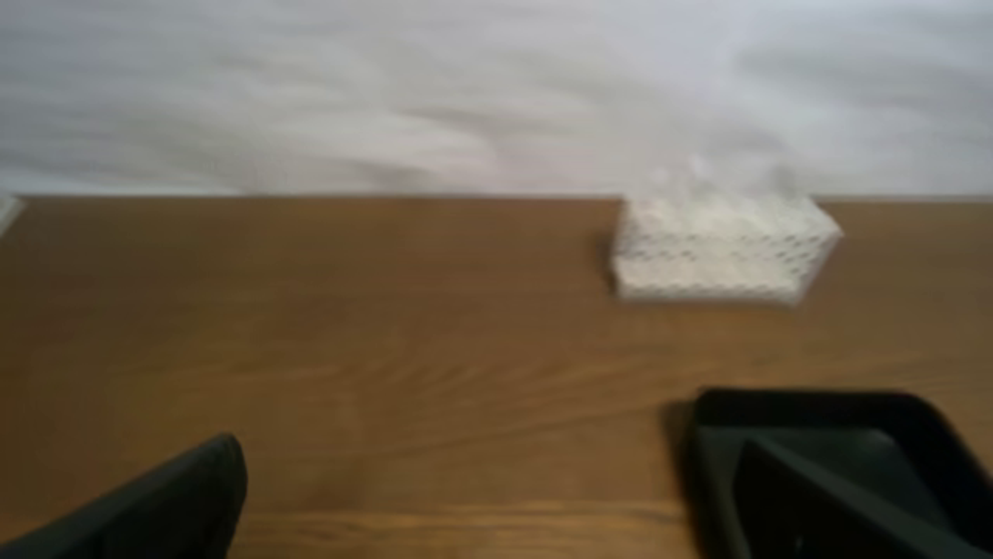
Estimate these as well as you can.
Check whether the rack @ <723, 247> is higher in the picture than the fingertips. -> yes
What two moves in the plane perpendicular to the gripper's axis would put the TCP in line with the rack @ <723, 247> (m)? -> right: 0.191 m / down: 0.101 m
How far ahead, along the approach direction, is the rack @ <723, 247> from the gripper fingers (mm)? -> 358 mm
